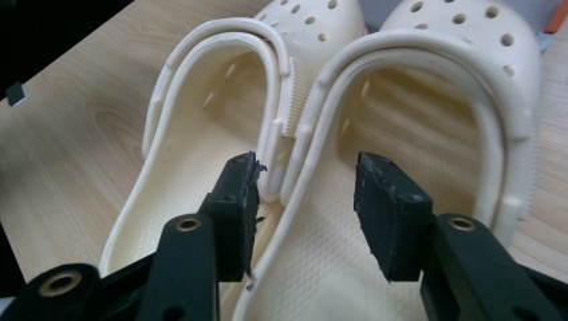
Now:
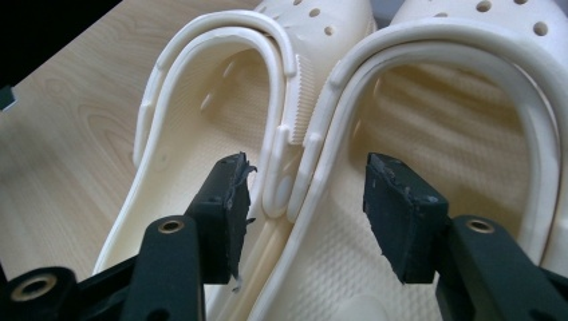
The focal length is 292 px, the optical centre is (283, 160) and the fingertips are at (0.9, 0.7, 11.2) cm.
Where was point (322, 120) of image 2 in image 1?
[311, 114]
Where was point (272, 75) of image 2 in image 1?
[269, 75]
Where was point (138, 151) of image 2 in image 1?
[147, 142]
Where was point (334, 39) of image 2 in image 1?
[327, 44]
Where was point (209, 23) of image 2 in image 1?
[215, 28]
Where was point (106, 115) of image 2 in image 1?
[113, 112]
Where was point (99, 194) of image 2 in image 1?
[106, 185]
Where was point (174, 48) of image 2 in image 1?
[183, 50]
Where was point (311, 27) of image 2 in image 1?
[306, 33]
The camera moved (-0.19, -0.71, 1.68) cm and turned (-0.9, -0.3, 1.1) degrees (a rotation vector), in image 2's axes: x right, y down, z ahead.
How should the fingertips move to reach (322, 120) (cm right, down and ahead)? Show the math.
Match in image 1: (311, 114)
Lens distortion: small
Without the rotation = (311, 114) rotated by (0.9, 0.3, -1.1) degrees = (312, 109)
Disparity in y = 109 - 120 = -11 px
Pixels from centre = 109 - 160 = -51 px
Depth = (focal length × move down - pixels from centre × move ahead) / disparity = (292 × (-0.71) - (-51) × 1.68) / (-11) = (-207.32 - (-85.68)) / (-11) = -121.64 / (-11) = 11.1 cm
Right of the camera = (x - centre x) × depth / focal length = (322 - 283) × 11.1 / 292 = 1.5 cm
Down from the camera = (y - centre y) × depth / focal length = (120 - 160) × 11.1 / 292 = -1.5 cm
Offset = (right, down, depth) - fingertips = (1.5, -1.5, 11.1) - (0.9, 0.7, 11.2) = (0.6, -2.2, -0.1) cm
Between the fingers? no
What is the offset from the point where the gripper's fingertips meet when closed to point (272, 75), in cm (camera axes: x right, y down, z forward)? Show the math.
Match in image 1: (269, 75)
Lens distortion: small
Without the rotation = (269, 75) rotated by (0.9, 0.3, -1.1) degrees = (269, 70)
Disparity in y = 70 - 75 = -5 px, too small to triangulate
Estimated depth ≈ 12.1 cm
Right of the camera = (x - centre x) × depth / focal length = (272 - 283) × 12.1 / 292 = -0.5 cm
Down from the camera = (y - centre y) × depth / focal length = (75 - 160) × 12.1 / 292 = -3.5 cm
Offset = (right, down, depth) - fingertips = (-0.5, -3.5, 12.1) - (0.9, 0.7, 11.2) = (-1.4, -4.2, 0.9) cm
Between the fingers? no
